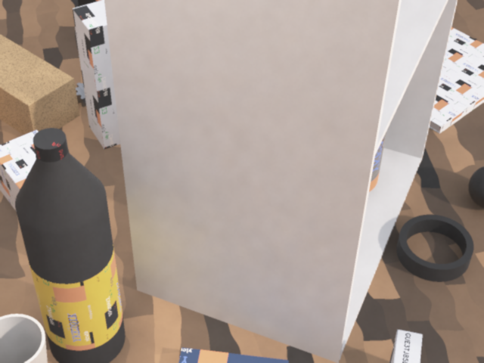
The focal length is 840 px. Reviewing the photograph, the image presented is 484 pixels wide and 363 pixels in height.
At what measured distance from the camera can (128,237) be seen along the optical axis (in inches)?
43.38

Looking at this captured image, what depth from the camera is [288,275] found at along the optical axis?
35.45 inches

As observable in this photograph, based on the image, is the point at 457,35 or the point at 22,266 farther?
the point at 457,35

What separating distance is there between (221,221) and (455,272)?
0.337 meters

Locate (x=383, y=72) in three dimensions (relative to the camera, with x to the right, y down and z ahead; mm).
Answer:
(114, -88, 682)

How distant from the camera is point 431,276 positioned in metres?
1.050

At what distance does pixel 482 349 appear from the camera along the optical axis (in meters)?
0.984

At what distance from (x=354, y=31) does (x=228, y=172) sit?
223mm

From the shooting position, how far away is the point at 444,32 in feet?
3.481

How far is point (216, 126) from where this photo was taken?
79.8 centimetres

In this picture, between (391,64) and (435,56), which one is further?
(435,56)

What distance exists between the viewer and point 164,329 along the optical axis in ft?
3.273

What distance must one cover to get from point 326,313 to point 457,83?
0.564 meters

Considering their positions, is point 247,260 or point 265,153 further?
point 247,260

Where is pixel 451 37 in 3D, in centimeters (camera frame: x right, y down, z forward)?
(35.2, -24.2, 141.8)

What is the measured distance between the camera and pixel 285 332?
38.19 inches

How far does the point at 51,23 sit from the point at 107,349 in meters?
0.710

